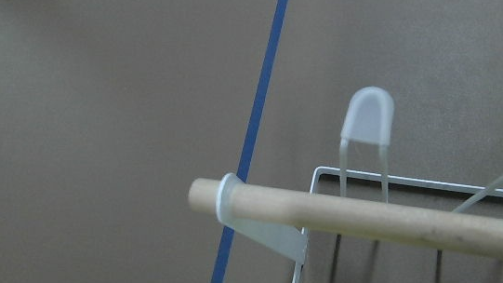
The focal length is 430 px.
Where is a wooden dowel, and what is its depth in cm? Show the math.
Location: (472, 235)
Edges: (410, 244), (415, 208)
Apparent size = √((415 − 410)² + (244 − 208)²) = 36 px
Real size ≈ 1.2 cm
Depth = focal length × real size / apparent size = 430 × 1.2 / 36 = 14.3 cm
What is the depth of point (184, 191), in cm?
36.6
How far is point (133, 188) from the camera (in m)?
0.377
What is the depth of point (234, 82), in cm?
39.1
